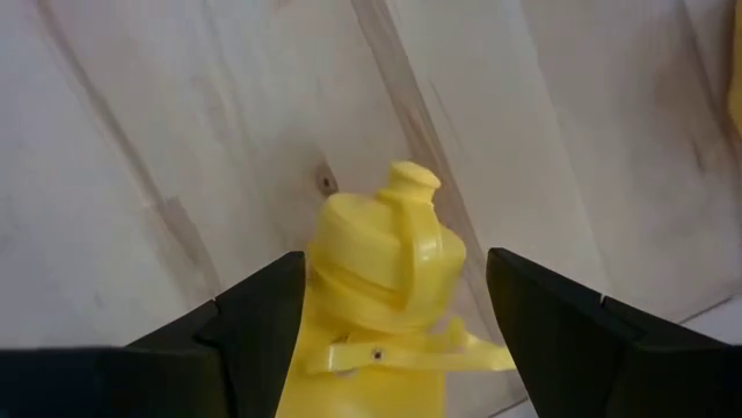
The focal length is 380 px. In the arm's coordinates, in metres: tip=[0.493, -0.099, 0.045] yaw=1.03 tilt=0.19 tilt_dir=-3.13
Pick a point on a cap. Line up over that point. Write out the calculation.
Cap: at (394, 265)
Where the gripper would land: (406, 271)
Error right in the image ≈ -0.004 m
Error up in the image ≈ 0.005 m
Image right, in the arm's axes = (cos(yaw), sin(yaw)) = (cos(1.03), sin(1.03)) = (0.515, 0.857)
Image up, in the arm's axes = (-sin(yaw), cos(yaw)) = (-0.857, 0.515)
Move = error right * image right + error up * image up = -0.004 * (0.515, 0.857) + 0.005 * (-0.857, 0.515) = (-0.006, -0.001) m
Goal = tip + move = (0.493, -0.099) + (-0.006, -0.001) = (0.487, -0.100) m
Length of the move = sqrt((-0.006)^2 + (-0.001)^2) = 0.006 m
Lined up before the move (within 0.02 m)? 0.006 < 0.02, so yes
